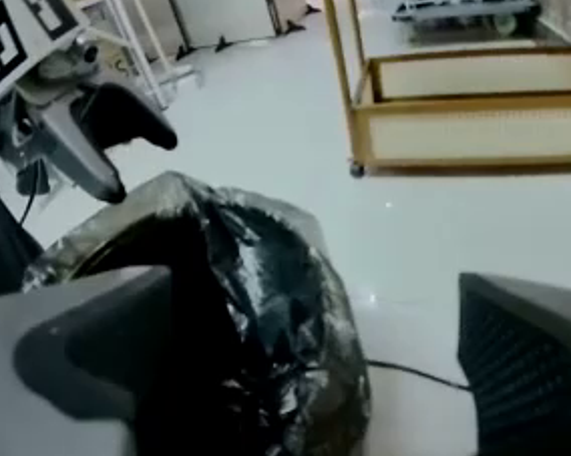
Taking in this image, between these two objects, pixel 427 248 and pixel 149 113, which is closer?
pixel 149 113

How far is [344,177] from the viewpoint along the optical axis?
703mm

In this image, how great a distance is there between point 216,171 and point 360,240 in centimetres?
48.9

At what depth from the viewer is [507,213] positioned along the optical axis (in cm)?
50.3

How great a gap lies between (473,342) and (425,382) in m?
0.388

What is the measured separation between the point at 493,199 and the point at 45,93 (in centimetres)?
69.5

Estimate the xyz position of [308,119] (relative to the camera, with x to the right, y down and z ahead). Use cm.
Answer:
(7.3, -34.7, 93.2)

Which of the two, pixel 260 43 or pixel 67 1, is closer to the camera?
pixel 67 1

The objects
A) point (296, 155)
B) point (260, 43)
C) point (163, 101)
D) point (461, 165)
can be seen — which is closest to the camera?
point (461, 165)

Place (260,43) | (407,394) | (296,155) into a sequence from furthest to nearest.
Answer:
(260,43), (296,155), (407,394)

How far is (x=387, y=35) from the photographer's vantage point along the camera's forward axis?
1350 millimetres

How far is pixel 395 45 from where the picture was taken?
120.7 cm

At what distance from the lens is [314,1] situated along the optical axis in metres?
2.530

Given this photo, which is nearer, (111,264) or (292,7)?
(111,264)

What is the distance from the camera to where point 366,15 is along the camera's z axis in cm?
174.1

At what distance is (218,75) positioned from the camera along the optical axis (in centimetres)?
153.9

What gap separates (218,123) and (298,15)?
164.9 centimetres

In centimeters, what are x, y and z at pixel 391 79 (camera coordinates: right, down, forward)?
(29.0, -39.4, 72.2)

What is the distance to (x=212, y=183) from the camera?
2.738 ft

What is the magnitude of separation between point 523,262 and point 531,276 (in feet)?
0.096

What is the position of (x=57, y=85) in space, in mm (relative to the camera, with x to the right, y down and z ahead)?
(-188, -101, 197)

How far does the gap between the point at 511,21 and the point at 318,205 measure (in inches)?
50.56

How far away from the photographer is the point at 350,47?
4.379ft
